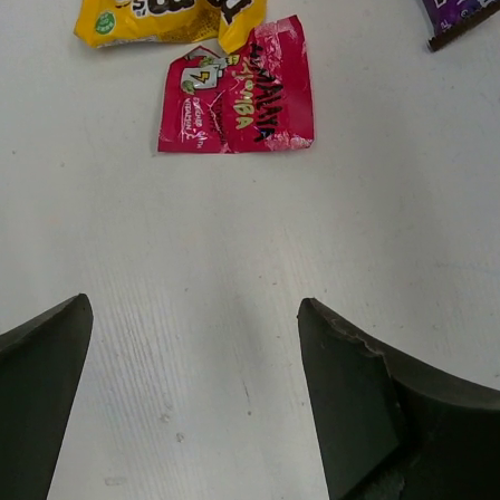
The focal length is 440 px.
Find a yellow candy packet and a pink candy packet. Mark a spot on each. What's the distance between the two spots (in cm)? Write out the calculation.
Yellow candy packet: pixel (118, 13), depth ≈ 28.6 cm
Pink candy packet: pixel (242, 102), depth ≈ 29.0 cm
Offset across the image ≈ 10.0 cm
Depth offset = 29.0 - 28.6 = 0.4 cm
Straight-line distance = √(offset across the image² + depth offset²) = √(10.0² + 0.4²) = 10.0 cm
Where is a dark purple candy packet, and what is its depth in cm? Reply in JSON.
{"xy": [459, 8], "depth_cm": 27.4}
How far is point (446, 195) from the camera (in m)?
0.287
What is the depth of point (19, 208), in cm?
30.8
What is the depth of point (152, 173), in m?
0.304
